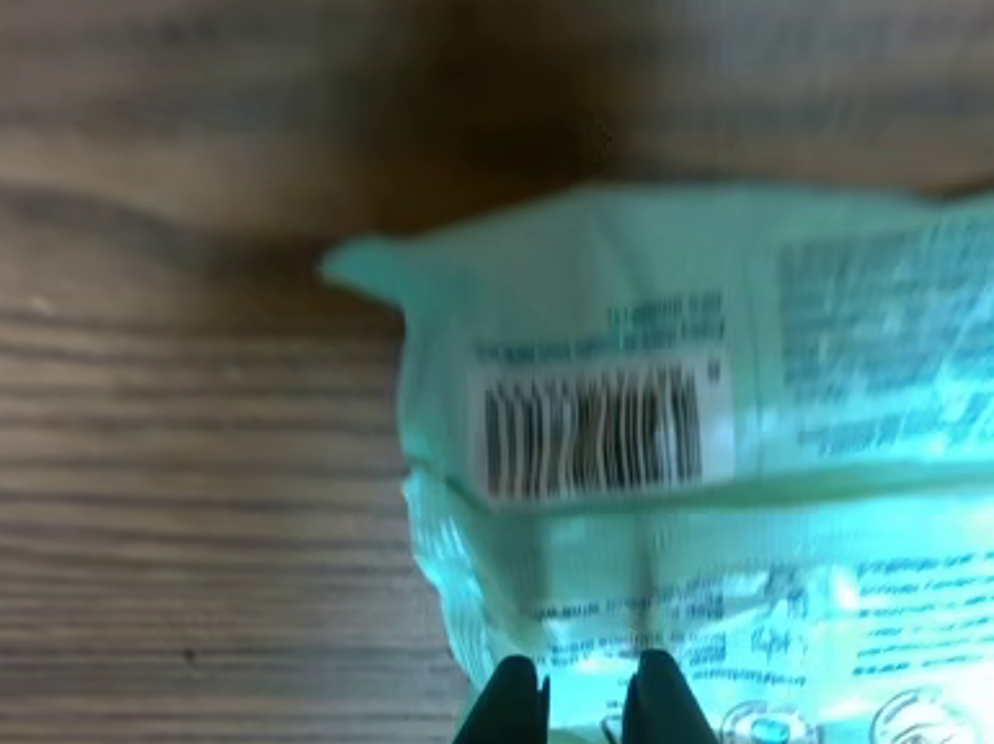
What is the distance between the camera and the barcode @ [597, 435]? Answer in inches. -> 3.5 in
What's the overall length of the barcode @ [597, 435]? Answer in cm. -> 2.4 cm
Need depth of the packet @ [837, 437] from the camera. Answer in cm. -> 8.9 cm
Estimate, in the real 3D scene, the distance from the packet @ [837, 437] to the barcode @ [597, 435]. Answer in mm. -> 25 mm
